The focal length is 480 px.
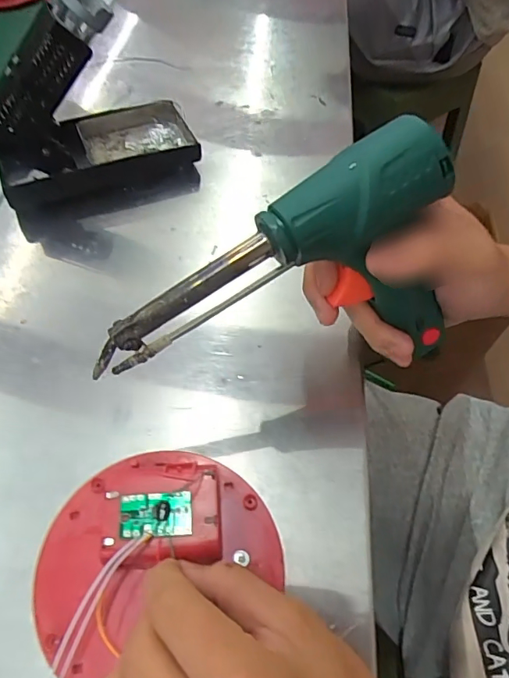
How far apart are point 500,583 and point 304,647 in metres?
0.194

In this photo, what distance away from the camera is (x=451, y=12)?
2.956 feet

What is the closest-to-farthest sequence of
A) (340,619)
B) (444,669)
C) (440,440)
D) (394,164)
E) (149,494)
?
(394,164)
(149,494)
(444,669)
(440,440)
(340,619)

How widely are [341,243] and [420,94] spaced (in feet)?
3.236

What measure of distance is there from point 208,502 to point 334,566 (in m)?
0.330

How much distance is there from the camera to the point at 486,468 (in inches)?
15.87

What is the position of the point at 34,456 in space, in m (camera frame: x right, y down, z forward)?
(-0.128, 0.068, 0.275)

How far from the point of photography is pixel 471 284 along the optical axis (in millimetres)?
251

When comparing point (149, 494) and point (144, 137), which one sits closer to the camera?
point (149, 494)

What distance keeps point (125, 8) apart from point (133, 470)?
279.6cm

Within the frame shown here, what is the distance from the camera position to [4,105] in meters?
0.369

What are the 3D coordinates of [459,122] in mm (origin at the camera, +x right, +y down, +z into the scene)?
(502, -533, 1220)

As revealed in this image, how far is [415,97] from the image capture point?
104.0 centimetres

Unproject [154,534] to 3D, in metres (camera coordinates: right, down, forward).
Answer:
(-0.049, 0.096, 0.233)

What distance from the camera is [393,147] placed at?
21.4 cm

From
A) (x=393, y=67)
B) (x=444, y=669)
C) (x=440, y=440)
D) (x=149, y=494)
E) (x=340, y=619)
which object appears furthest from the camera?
(x=393, y=67)

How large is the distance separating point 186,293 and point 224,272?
20 mm

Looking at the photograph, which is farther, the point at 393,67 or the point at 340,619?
the point at 393,67

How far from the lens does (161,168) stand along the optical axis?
41.8 centimetres

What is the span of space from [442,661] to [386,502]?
116 mm

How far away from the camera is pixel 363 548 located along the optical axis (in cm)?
51.3

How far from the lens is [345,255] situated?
234 millimetres

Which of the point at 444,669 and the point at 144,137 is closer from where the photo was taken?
the point at 444,669
